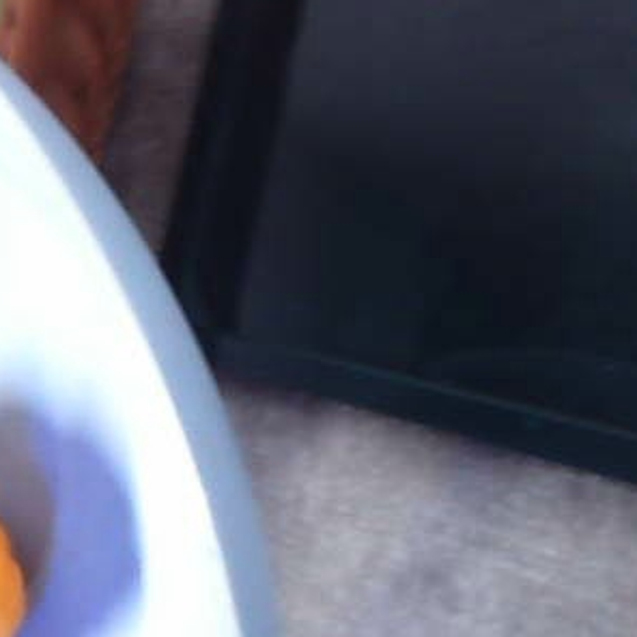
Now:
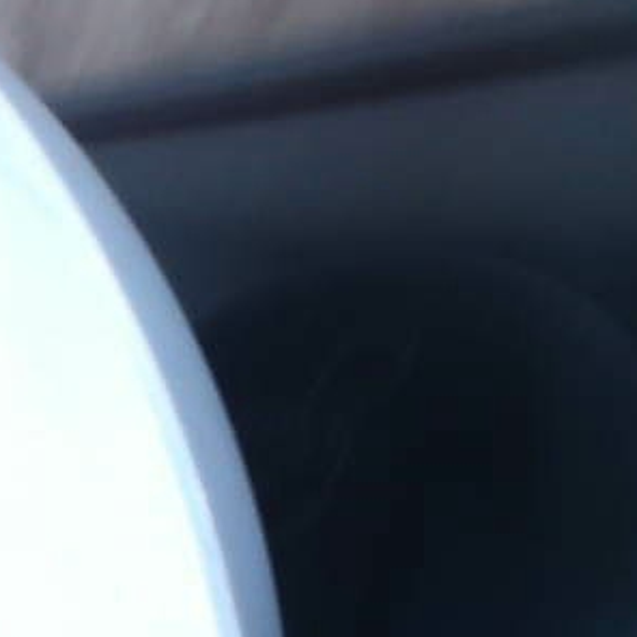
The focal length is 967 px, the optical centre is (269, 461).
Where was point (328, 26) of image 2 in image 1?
out of view
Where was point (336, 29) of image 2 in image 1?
out of view
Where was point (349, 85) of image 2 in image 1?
out of view
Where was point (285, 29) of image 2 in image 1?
out of view
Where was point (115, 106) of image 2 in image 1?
out of view
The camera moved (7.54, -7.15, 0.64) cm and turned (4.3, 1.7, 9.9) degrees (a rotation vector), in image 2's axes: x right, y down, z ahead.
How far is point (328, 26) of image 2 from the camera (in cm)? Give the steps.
Same point in image 1: out of view, so can't triangulate
Estimated depth ≈ 20.4 cm
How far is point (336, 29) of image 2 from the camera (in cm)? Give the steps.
Same point in image 1: out of view, so can't triangulate
Estimated depth ≈ 20.3 cm
